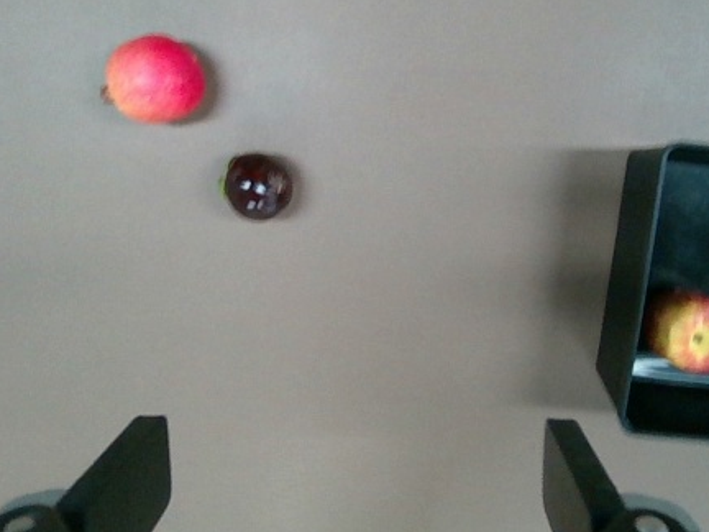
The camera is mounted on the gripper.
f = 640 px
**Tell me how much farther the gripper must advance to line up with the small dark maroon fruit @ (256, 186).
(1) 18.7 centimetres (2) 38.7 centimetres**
2

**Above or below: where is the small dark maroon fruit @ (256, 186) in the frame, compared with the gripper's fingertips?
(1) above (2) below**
1

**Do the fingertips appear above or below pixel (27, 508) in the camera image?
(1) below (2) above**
2

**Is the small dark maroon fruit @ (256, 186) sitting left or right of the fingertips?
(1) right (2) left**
2

